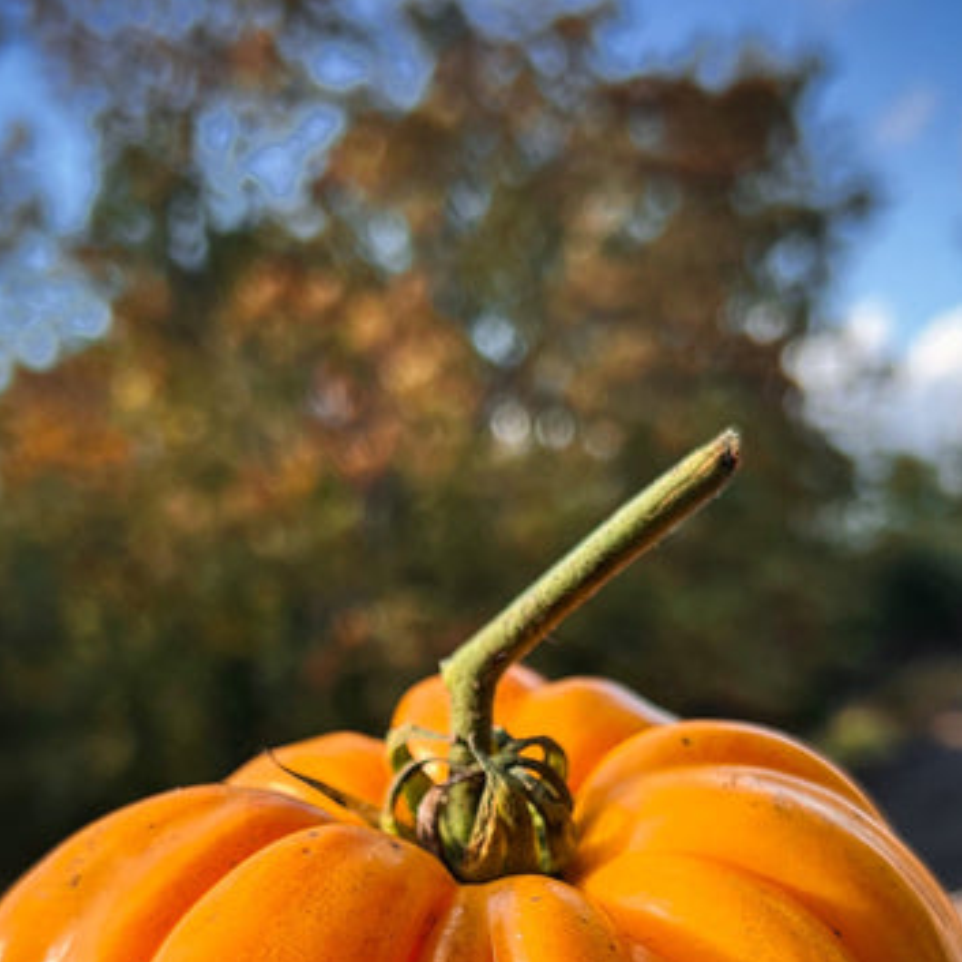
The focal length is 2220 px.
the tomato stem at (576, 584) width estimate: 0.4 centimetres
